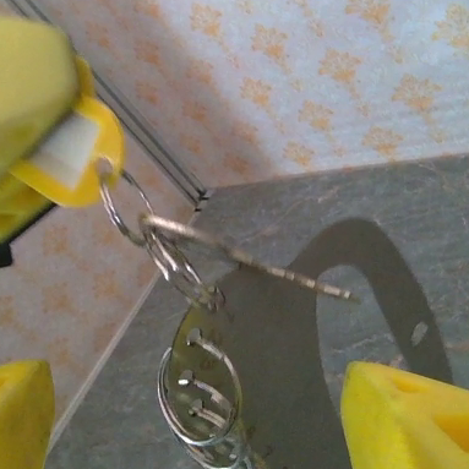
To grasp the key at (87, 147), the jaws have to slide left.
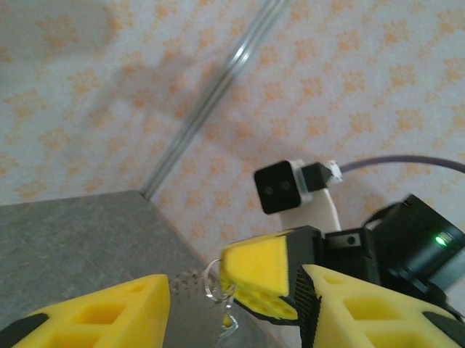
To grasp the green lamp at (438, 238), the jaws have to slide right.
